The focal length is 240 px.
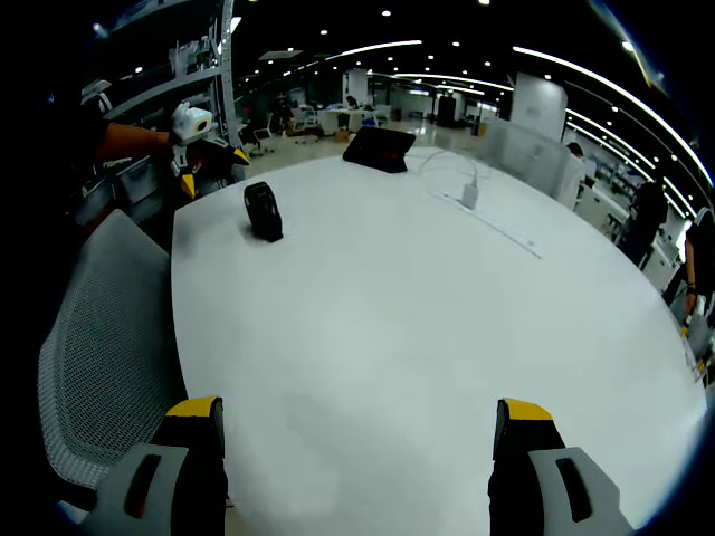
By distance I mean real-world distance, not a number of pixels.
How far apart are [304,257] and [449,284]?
0.208 metres

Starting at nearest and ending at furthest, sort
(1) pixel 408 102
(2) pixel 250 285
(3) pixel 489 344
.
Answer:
(3) pixel 489 344 < (2) pixel 250 285 < (1) pixel 408 102

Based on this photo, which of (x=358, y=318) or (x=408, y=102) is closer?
(x=358, y=318)

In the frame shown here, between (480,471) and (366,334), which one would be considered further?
(366,334)

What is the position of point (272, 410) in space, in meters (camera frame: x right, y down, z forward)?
(-0.081, 0.115, 0.185)

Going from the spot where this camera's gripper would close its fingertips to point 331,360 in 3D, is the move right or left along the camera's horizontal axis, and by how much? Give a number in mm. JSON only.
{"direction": "left", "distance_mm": 33}

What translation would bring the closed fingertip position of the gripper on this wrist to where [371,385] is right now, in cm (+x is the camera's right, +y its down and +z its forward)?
(0.6, 3.3, 8.2)

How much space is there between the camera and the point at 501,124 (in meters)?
0.837

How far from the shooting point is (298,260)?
331 millimetres

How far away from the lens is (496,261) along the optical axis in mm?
346

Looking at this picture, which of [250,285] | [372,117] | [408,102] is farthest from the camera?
[408,102]

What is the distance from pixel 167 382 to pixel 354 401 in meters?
0.246

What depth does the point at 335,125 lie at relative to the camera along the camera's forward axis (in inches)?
144.01

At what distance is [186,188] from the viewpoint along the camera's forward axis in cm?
29.7

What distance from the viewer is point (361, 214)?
425mm

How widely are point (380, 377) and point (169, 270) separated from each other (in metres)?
0.427

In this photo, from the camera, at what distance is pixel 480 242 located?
38.1 centimetres

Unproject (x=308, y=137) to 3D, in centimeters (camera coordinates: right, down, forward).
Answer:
(-95.6, -274.1, 372.7)

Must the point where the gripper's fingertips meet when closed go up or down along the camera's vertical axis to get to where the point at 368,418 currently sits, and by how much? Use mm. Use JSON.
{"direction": "down", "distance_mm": 56}

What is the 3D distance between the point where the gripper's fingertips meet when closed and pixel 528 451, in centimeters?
9.2

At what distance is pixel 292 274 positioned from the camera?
31.1 cm

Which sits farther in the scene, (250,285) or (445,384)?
(250,285)

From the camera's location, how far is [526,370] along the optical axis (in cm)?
21.1

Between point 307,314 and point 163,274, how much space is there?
31.7 cm

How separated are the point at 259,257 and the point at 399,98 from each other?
5.820 m

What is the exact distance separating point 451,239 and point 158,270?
1.761ft

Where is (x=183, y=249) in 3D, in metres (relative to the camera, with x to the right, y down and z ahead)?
(-0.339, -0.068, 0.360)
